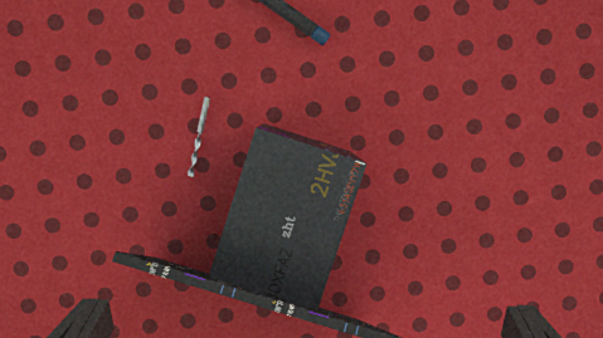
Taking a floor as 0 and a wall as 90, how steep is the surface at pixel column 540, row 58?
approximately 0 deg

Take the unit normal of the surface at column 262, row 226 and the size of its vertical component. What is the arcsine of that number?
approximately 90 deg

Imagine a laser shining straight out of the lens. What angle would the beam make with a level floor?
approximately 83 deg

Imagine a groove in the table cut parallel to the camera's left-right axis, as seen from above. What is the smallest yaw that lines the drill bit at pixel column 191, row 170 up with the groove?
approximately 77 deg

